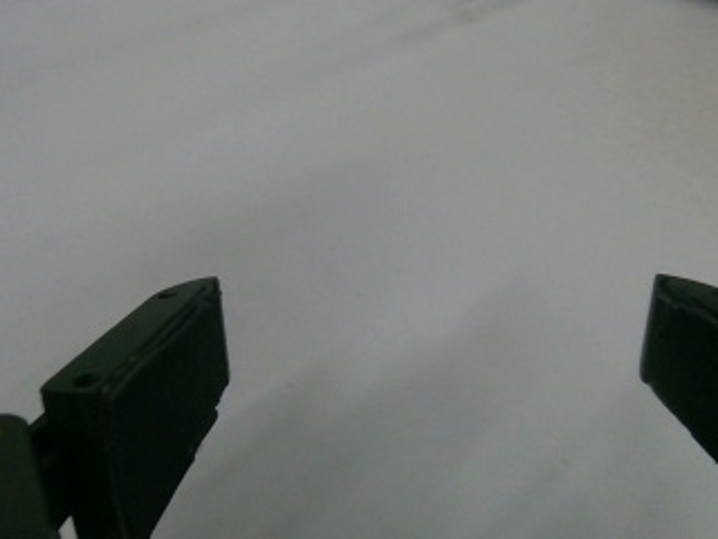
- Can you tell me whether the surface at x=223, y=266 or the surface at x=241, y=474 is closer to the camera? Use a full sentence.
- Looking at the surface at x=223, y=266 and the surface at x=241, y=474, the camera sits closer to the surface at x=241, y=474.
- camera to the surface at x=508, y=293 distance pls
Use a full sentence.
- The distance between the lens and the surface at x=508, y=293 is 14.7 centimetres.
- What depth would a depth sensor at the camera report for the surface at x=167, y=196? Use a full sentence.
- From where the picture was taken, the surface at x=167, y=196 is about 16.7 centimetres away.
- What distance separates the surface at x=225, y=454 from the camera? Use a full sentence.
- From the lens, the surface at x=225, y=454 is about 12.0 centimetres away.
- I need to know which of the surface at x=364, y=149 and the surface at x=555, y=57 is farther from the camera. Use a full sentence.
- Of the pair the surface at x=364, y=149 and the surface at x=555, y=57, the one farther out is the surface at x=555, y=57.
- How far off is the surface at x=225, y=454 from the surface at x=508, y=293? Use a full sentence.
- The straight-line distance between the surface at x=508, y=293 and the surface at x=225, y=454 is 9.1 centimetres.
